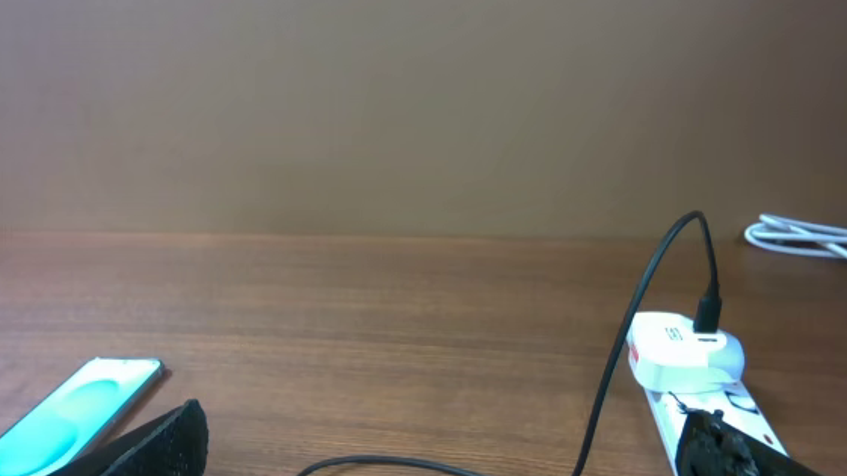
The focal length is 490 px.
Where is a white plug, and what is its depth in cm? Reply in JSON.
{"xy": [684, 361], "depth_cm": 32.4}
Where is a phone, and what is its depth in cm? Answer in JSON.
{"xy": [64, 426], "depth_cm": 34.3}
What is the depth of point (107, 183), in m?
0.66
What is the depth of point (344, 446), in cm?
33.2
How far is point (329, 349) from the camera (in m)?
0.43
